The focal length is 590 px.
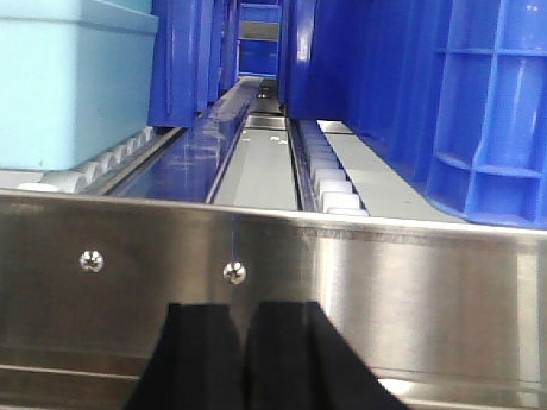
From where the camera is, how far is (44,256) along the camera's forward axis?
0.774 feet

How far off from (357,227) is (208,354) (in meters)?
0.14

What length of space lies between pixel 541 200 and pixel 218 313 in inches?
9.16

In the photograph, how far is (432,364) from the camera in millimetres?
245

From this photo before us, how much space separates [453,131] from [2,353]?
0.798 ft

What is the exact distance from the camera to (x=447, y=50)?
31.0 cm

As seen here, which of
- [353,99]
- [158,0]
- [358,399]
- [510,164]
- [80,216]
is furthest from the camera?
[353,99]

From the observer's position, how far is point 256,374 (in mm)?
89

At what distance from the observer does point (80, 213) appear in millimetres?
232

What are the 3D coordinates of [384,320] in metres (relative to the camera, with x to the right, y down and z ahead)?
(0.044, 0.046, 0.241)

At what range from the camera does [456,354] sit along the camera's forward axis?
0.24 meters

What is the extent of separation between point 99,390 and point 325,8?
0.55 m

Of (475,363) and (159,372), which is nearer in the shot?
(159,372)

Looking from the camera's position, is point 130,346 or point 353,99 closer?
point 130,346

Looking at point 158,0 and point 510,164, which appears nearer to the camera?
point 510,164

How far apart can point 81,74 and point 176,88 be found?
21.9 centimetres

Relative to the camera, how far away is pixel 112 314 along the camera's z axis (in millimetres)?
241

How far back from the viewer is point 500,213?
0.30m

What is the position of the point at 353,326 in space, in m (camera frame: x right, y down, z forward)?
(0.032, 0.048, 0.238)

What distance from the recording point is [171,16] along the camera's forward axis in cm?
53.2

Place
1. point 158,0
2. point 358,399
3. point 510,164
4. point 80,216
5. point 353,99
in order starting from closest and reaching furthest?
point 358,399 → point 80,216 → point 510,164 → point 158,0 → point 353,99

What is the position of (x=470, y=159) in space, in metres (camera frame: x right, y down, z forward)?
(0.096, -0.022, 0.295)

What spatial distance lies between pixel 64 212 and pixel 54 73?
12.9 centimetres
